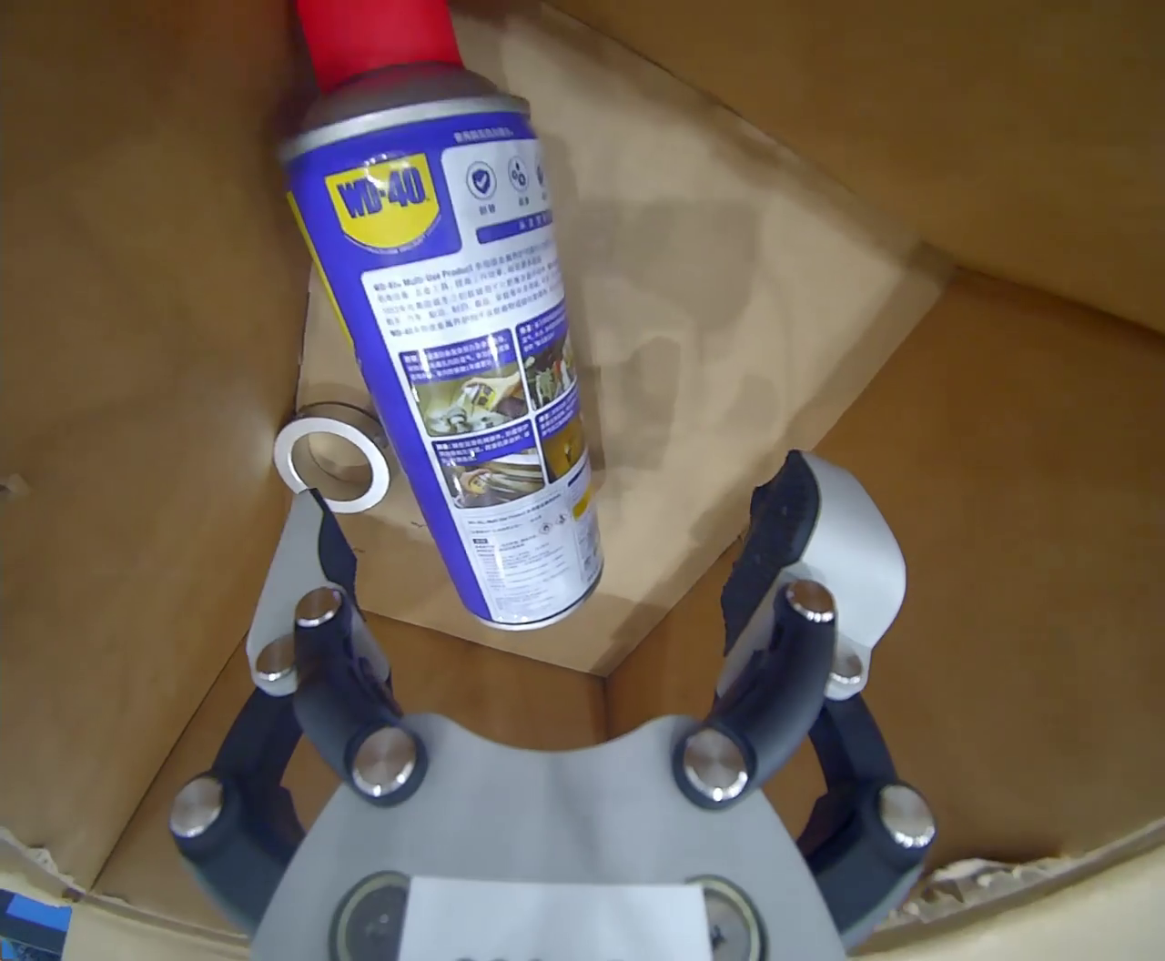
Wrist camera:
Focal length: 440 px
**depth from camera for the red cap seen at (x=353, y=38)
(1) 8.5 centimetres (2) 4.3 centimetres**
1

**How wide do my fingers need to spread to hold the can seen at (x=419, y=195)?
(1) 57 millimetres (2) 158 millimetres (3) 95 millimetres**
1

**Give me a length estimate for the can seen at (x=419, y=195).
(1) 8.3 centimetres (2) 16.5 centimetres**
2

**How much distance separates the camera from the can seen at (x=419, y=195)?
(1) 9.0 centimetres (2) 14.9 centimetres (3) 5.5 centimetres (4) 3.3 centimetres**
1

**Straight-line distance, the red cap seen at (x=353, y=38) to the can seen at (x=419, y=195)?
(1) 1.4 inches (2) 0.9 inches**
1

